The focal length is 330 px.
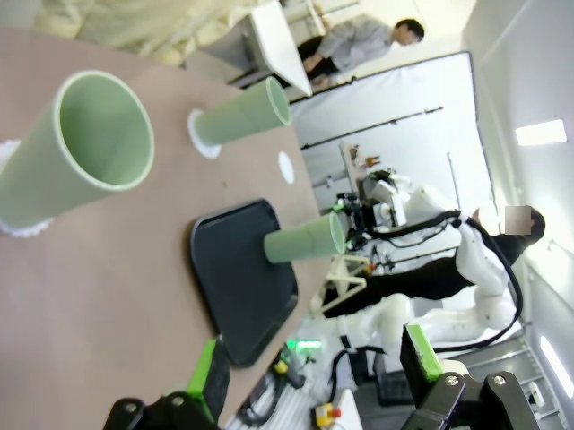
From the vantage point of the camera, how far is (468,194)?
2.725 meters

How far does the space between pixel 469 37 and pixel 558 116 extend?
1.637 metres

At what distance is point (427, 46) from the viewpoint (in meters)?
3.323

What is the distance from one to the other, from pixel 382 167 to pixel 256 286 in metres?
2.386

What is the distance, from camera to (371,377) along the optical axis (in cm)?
282.4

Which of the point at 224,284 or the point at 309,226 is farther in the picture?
the point at 309,226

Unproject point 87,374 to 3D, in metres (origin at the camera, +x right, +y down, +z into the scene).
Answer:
(-0.205, 0.157, 0.264)

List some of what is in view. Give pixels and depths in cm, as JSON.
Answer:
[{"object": "tray", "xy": [234, 270], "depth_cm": 57.7}, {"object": "bare coaster", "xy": [285, 167], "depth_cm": 96.0}]

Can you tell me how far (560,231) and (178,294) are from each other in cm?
338.4

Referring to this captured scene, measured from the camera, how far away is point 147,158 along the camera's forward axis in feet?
0.703

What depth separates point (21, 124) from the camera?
9.81 inches

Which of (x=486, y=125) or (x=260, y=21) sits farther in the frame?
(x=486, y=125)

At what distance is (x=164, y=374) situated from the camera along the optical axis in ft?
1.185

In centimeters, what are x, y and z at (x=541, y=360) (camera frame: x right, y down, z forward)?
(305.0, 168.6, 280.3)

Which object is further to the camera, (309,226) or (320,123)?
(320,123)

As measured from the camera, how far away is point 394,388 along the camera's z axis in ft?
9.294

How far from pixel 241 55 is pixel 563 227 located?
363.8cm

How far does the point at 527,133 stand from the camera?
246.5cm
